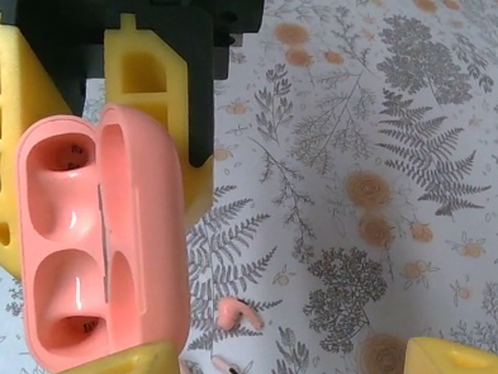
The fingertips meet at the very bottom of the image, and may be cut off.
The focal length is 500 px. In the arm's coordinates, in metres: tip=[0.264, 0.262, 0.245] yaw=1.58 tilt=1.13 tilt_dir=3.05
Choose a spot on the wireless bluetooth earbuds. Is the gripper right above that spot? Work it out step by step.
Wireless bluetooth earbuds: pixel (240, 315)
Where the gripper would land: below the picture
Offset right in the picture ≈ 0.012 m
Offset up in the picture ≈ 0.109 m
Picture right, in the arm's axes = (cos(yaw), sin(yaw)) = (cos(1.58), sin(1.58)) = (-0.009, 1.000)
Picture up, in the arm's axes = (-sin(yaw), cos(yaw)) = (-1.000, -0.009)
Move = offset right × picture right + offset up × picture up = 0.012 × (-0.009, 1.000) + 0.109 × (-1.000, -0.009) = (-0.109, 0.011) m
Goal = tip + move = (0.264, 0.262) + (-0.109, 0.011) = (0.155, 0.273) m
Distance to move = √((-0.109)² + 0.011²) = 0.110 m
Lined up (within 0.02 m)? 0.110 ≥ 0.02, so no
